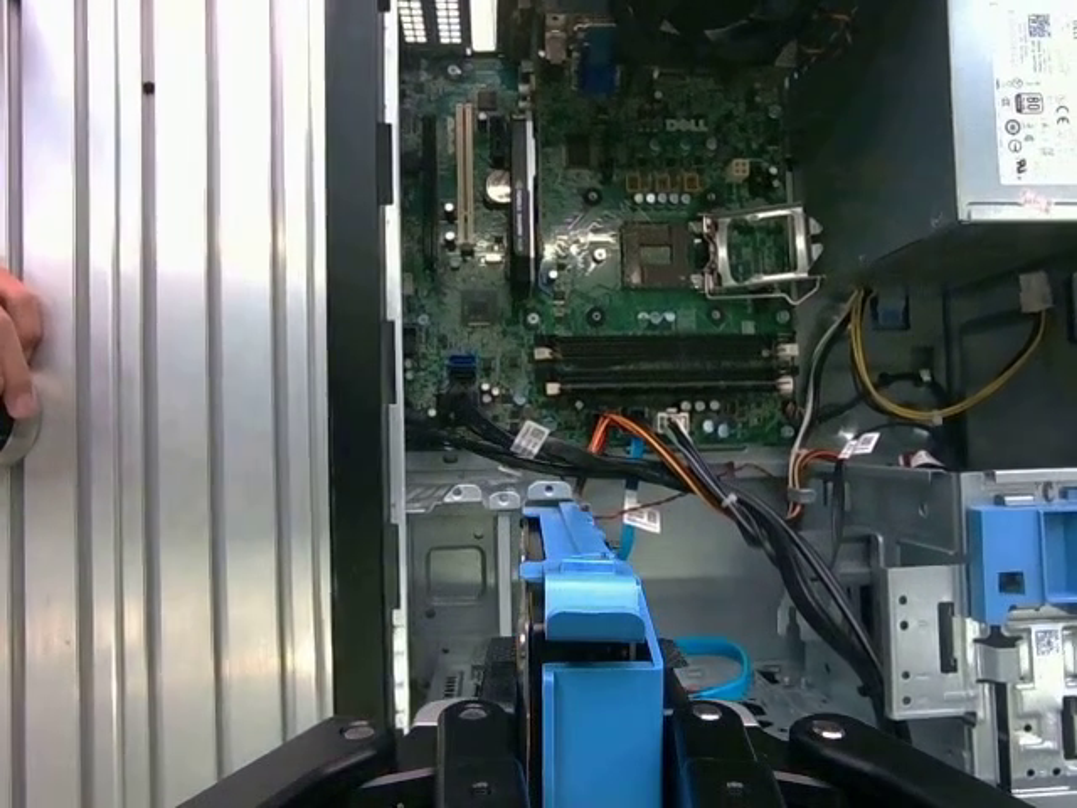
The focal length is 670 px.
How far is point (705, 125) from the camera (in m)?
0.419
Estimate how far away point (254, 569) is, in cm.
40.8
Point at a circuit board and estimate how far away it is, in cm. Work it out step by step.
Position in the image: (648, 152)
Edge pixels: (587, 433), (603, 90)
Apparent size = √((603 − 587)² + (433 − 90)²) = 343 px
True size ≈ 21.6 cm
Distance from the camera = focal length × true size / apparent size = 670 × 21.6 / 343 = 42.2 cm
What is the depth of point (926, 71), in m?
0.296
